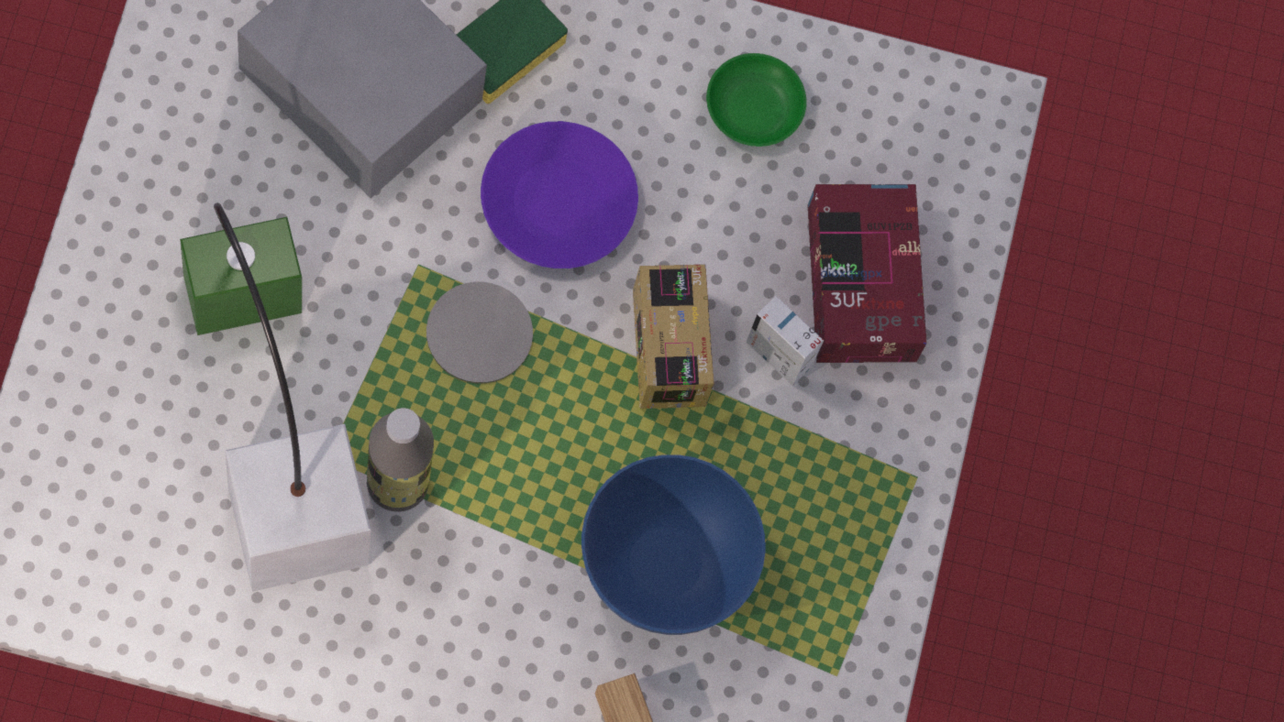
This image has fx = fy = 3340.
Work out how far the box located at (867, 273) is from the camera's viewpoint. Use centimetres.
=> 328 cm
Is the spot at (1280, 563) more in the foreground than the coaster located at (479, 333)?
=> Nope
Could you estimate how far the bowl located at (756, 99) is from the camera? Use centimetres.
=> 338 cm
please estimate depth for the bottle located at (399, 460)
Use centimetres.
=> 308 cm
depth from camera for the spot at (617, 355)
Use centimetres.
=> 329 cm
Looking at this photo, what's the depth of the spot at (880, 329)? Use centimetres.
=> 326 cm
